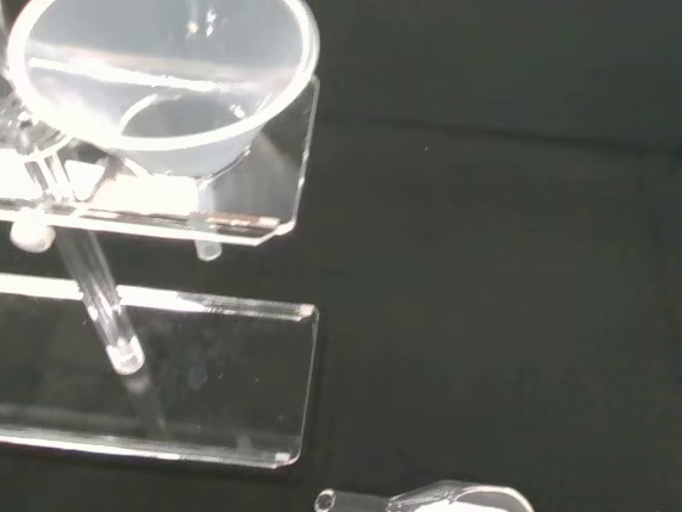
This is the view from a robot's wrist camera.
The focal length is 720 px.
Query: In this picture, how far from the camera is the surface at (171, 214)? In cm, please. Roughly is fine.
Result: About 24 cm.
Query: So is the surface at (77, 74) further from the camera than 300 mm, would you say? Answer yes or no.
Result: No.
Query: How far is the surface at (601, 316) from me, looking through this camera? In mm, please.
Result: About 438 mm.
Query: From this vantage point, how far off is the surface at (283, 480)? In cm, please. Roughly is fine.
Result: About 37 cm.
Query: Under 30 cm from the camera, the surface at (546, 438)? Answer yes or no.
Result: No.
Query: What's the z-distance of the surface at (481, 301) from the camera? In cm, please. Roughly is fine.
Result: About 44 cm.
